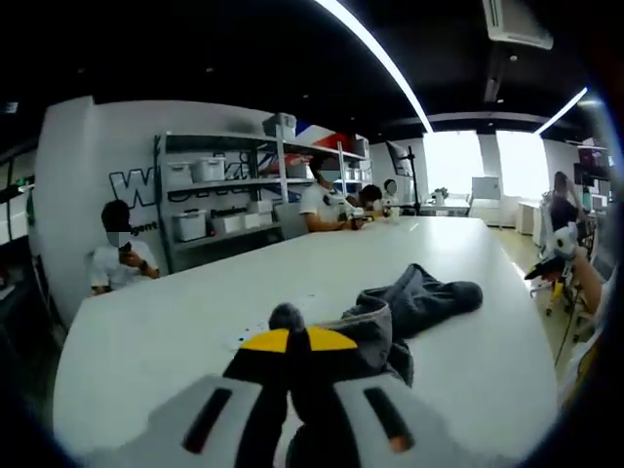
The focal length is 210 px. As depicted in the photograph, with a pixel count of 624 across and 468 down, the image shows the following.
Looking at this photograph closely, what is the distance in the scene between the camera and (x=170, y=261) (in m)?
2.076

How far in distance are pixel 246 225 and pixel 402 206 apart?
5.789 feet

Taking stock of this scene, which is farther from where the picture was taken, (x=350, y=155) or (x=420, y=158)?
(x=420, y=158)

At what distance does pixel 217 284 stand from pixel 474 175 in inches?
239.40

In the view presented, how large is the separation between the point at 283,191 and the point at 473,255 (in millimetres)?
2382

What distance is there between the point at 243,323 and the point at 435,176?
19.530ft

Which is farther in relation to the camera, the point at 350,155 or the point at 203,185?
the point at 350,155

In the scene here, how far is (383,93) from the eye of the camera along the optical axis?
10.289 ft

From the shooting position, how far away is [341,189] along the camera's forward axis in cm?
393.3

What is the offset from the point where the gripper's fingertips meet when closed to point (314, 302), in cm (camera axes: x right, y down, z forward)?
(2.4, 11.9, 36.2)

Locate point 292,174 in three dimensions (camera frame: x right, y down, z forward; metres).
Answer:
(-0.209, -0.973, 3.248)

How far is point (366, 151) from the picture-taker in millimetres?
4775

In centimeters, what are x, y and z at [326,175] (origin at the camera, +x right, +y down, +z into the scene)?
(16.9, -49.0, 166.2)

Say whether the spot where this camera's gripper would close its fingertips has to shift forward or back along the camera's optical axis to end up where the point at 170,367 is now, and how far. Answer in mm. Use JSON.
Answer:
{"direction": "forward", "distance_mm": 125}

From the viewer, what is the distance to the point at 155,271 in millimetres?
1033

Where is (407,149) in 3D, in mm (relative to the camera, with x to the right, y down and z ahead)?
(2970, -2468, 5140)

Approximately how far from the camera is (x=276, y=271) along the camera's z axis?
0.732 m

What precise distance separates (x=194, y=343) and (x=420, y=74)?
445.1cm

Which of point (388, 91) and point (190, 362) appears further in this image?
point (388, 91)

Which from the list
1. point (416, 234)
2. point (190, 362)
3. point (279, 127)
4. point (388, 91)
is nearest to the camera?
point (190, 362)

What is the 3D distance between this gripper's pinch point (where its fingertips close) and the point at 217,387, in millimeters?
77

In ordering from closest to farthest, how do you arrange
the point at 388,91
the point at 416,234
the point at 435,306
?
the point at 435,306, the point at 416,234, the point at 388,91

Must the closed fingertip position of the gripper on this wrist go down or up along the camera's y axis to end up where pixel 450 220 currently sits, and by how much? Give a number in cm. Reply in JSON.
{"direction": "up", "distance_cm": 15.6}

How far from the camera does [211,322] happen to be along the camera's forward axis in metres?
0.413

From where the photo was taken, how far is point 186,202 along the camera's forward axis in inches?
89.44

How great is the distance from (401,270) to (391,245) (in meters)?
0.324

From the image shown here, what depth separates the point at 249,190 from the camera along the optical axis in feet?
9.937
